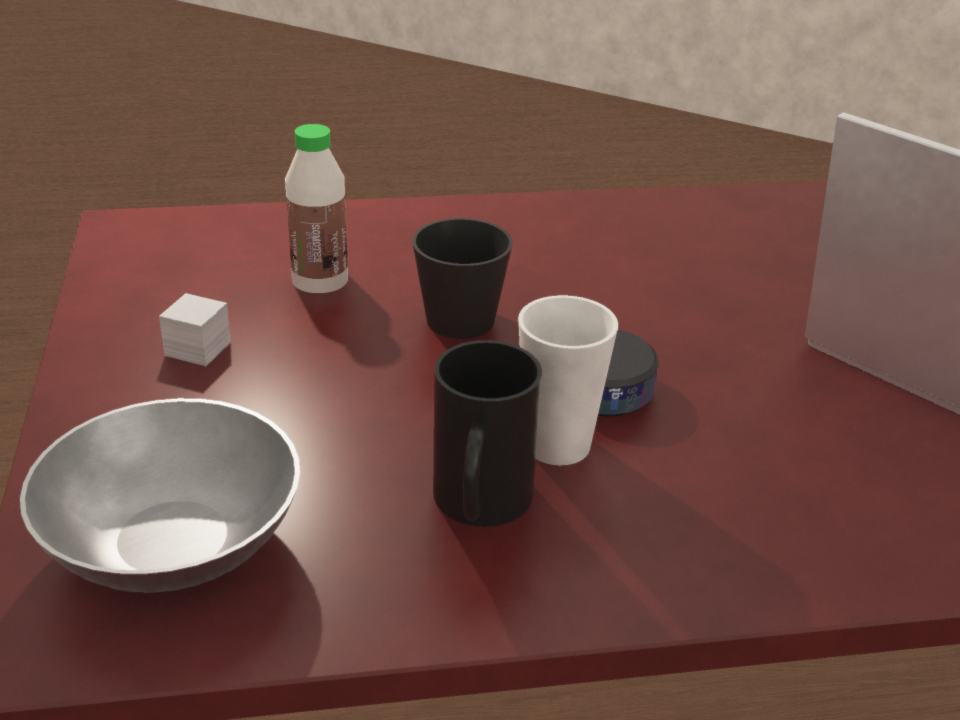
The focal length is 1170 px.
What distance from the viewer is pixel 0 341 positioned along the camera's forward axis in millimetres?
2393

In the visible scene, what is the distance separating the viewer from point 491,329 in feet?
3.375

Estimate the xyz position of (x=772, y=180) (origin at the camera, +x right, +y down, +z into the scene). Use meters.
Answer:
(0.789, -0.484, 3.155)

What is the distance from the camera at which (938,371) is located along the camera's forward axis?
0.934 meters

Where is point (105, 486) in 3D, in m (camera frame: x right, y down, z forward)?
(-0.260, 0.088, 0.812)

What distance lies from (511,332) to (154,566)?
38.8cm

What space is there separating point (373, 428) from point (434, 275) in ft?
0.488

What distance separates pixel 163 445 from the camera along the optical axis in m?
0.836

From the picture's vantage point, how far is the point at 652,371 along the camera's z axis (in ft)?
3.030

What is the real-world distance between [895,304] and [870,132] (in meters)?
0.145

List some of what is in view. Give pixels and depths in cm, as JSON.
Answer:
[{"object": "mug", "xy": [485, 432], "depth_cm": 76.9}]

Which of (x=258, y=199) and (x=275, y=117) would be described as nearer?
(x=258, y=199)

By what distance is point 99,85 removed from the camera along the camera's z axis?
3577 millimetres

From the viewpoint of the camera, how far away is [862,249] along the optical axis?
36.54 inches

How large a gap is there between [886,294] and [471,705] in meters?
0.966

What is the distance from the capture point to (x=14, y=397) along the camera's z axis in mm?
2235

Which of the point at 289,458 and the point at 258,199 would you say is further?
the point at 258,199

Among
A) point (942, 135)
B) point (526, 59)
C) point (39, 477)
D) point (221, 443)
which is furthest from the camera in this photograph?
point (526, 59)
